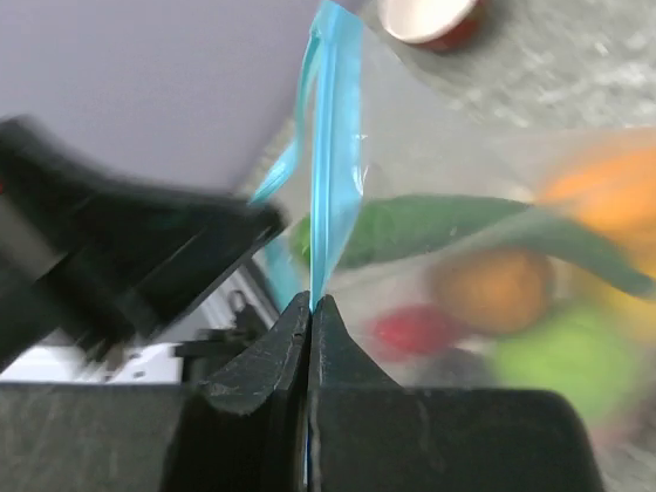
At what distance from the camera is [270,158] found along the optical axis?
69.2cm

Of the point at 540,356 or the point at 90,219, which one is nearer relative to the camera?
the point at 90,219

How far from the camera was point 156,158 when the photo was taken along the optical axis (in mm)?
641

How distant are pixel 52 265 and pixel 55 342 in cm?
3.2

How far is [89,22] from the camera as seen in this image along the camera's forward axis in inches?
19.82

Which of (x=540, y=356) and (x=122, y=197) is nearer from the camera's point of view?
(x=122, y=197)

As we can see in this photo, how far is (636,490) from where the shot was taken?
0.340 m

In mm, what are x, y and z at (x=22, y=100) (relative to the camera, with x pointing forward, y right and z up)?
(512, -342, 163)

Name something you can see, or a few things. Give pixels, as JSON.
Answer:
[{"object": "zipper", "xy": [335, 144]}]

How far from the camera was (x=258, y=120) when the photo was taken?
2.273 feet

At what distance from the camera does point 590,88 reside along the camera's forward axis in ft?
1.379

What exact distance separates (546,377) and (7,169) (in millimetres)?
383

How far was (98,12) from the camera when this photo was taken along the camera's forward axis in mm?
502

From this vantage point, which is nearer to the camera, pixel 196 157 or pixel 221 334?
pixel 221 334

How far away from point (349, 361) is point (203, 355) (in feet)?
1.359

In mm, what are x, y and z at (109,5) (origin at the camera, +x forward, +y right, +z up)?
(504, -241, 265)

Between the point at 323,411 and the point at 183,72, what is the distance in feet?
2.075

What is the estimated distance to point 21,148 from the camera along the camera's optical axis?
0.159m
